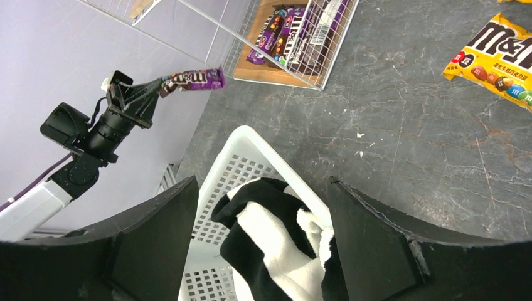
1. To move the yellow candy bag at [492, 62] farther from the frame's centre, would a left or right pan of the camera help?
Left.
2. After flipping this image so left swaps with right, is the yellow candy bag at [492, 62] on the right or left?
Left.
